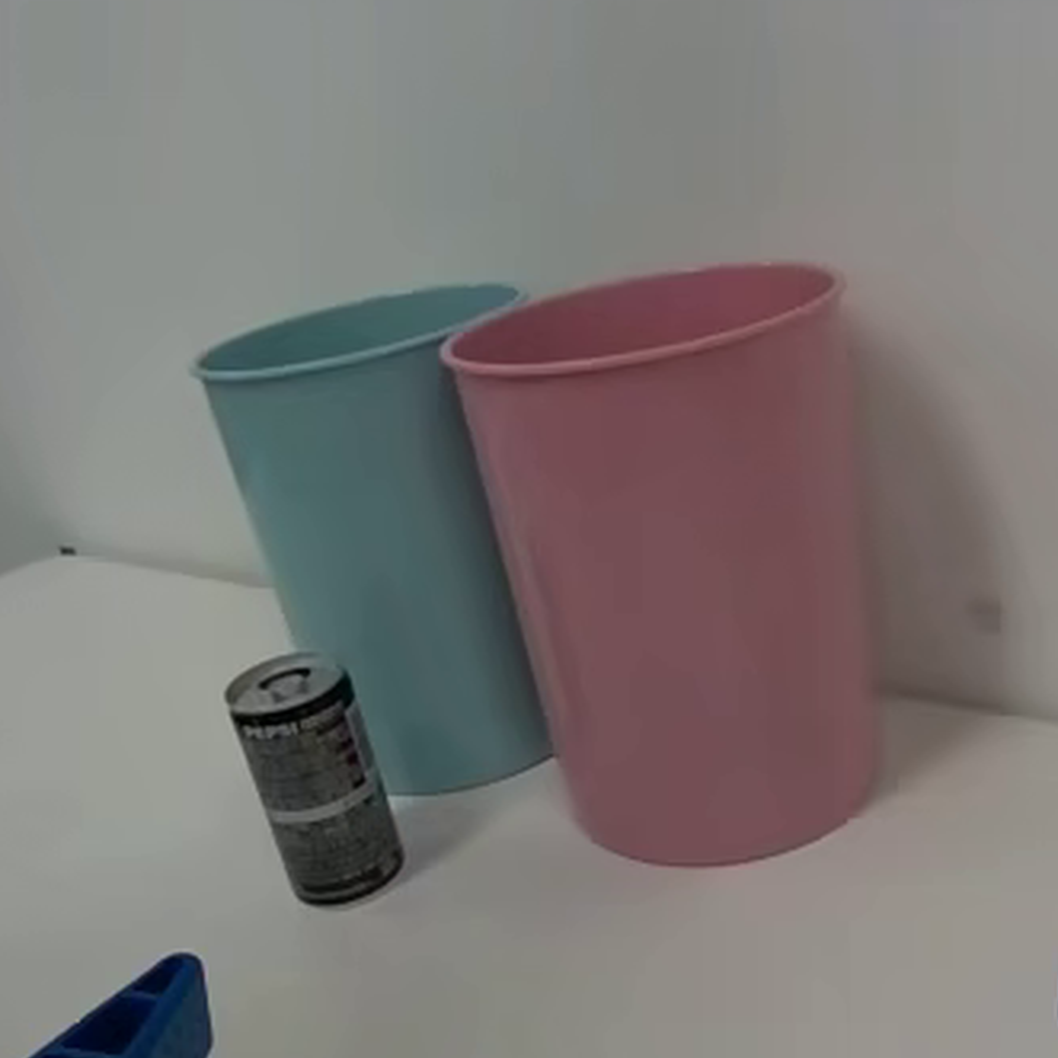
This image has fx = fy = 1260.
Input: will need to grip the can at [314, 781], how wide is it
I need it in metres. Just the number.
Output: 0.050
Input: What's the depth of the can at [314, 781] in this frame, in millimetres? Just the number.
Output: 527
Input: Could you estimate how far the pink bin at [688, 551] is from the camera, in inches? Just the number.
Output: 18.5
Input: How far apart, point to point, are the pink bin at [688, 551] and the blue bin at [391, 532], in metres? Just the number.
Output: 0.163
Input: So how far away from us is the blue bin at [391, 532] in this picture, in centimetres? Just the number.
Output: 56.8
